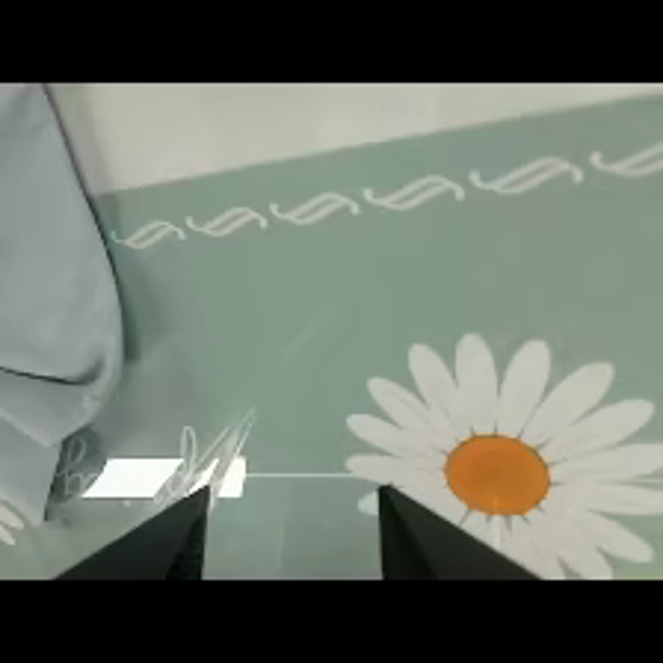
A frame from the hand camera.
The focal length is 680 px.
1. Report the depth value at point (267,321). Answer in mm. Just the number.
267
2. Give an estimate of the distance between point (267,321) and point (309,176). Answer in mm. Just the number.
59
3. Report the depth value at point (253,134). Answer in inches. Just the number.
9.4
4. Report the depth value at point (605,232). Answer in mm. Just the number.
210
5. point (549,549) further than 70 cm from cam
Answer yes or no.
no
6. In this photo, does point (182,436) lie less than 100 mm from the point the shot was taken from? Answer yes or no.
no
